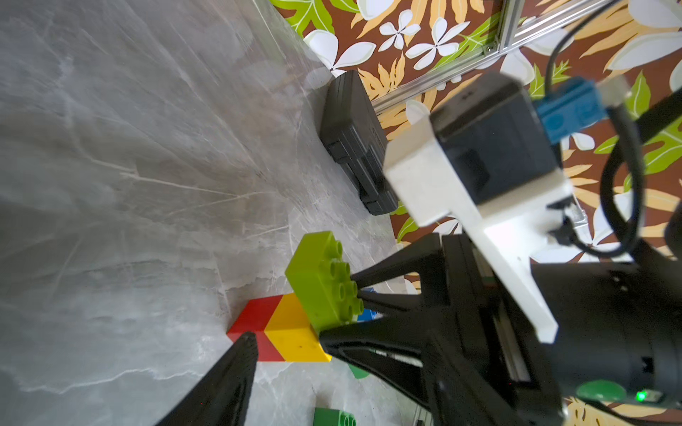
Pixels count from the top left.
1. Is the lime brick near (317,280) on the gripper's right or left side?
Should be left.
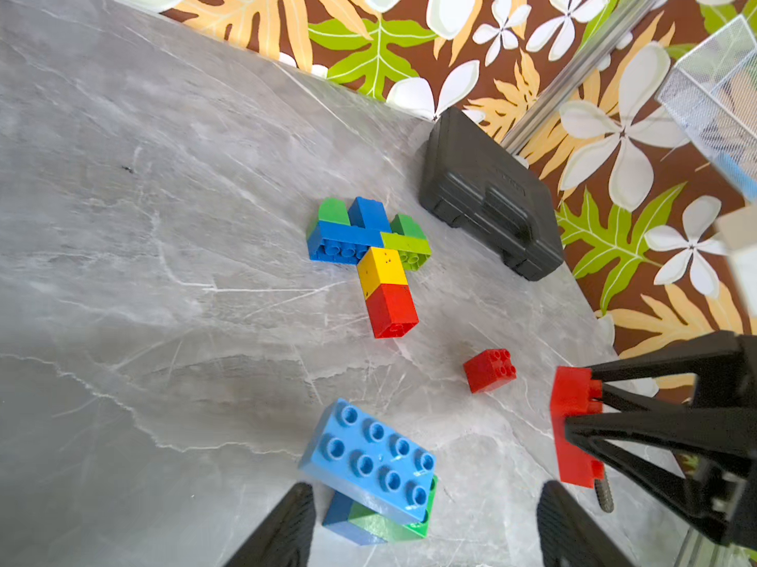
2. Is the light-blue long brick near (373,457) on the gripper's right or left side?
Should be left.
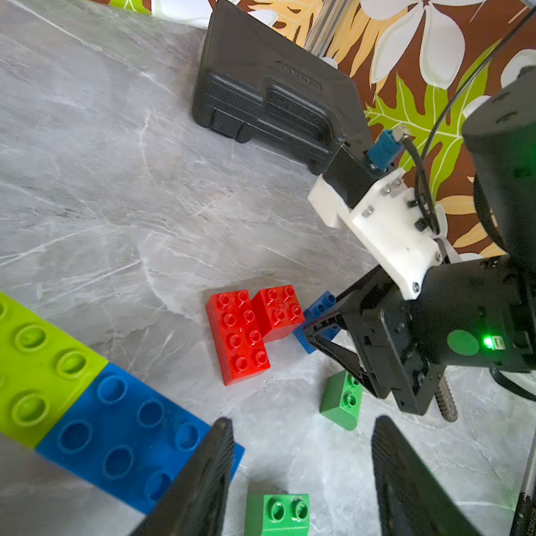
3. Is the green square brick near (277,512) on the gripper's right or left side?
Should be left.
